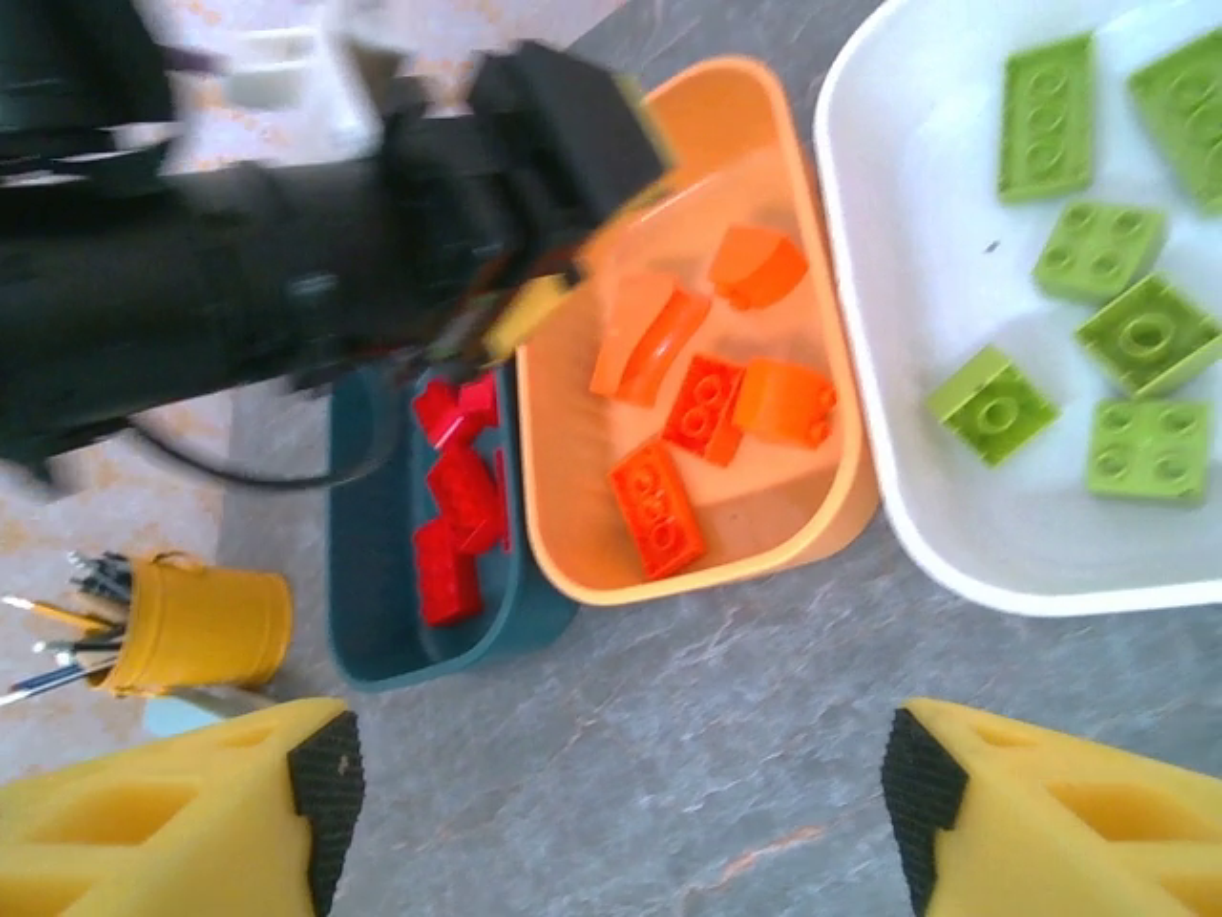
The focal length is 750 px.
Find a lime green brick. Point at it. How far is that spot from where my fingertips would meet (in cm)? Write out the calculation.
Where the fingertips would meet: pixel (621, 733), depth ≈ 9.3 cm
Lime green brick: pixel (1148, 444), depth ≈ 24.4 cm
Ahead = object depth − fingertip depth = 24.4 − 9.3 = 15.1 cm
Right of the fingertips ≈ 17.4 cm
Down from the fingertips ≈ -3.8 cm
Straight-line distance = √(ahead² + right² + down²) = √(15.1² + 17.4² + (-3.8)²) = 23.3 cm
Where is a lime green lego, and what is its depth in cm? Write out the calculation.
Position in the image: (986, 402)
Edge pixels: (959, 373), (1024, 443)
Size in the image = √((1024 − 959)² + (443 − 373)²) = 96 px
Actual size ≈ 3.6 cm
Distance = focal length × actual size / size in the image = 750 × 3.6 / 96 = 28.1 cm
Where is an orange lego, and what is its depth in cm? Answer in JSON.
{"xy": [646, 482], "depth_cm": 38.5}
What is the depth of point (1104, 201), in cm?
28.7
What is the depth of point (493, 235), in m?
0.192
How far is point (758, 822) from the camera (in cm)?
32.0
